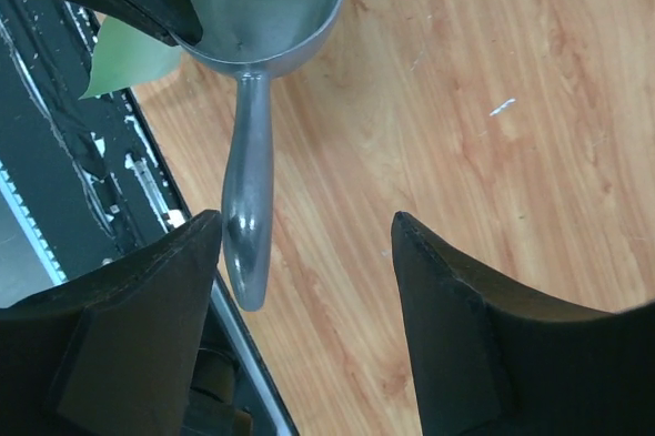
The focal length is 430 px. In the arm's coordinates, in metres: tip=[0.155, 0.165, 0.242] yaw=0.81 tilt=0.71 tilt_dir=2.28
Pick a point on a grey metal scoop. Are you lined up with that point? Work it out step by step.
Grey metal scoop: at (262, 33)
Where the gripper would land if lowered vertically: (291, 147)
Error right in the picture ~ -0.017 m
Error up in the picture ~ 0.073 m
Picture right, in the arm's axes = (cos(yaw), sin(yaw)) = (cos(0.81), sin(0.81)) = (0.689, 0.724)
Picture up, in the arm's axes = (-sin(yaw), cos(yaw)) = (-0.724, 0.689)
Move = error right * picture right + error up * picture up = -0.017 * (0.689, 0.724) + 0.073 * (-0.724, 0.689) = (-0.065, 0.038) m
New position = tip + move = (0.155, 0.165) + (-0.065, 0.038) = (0.090, 0.203) m
Distance to move = sqrt((-0.065)**2 + 0.038**2) = 0.075 m
Lined up (within 0.02 m)? 0.075 >= 0.02, so no
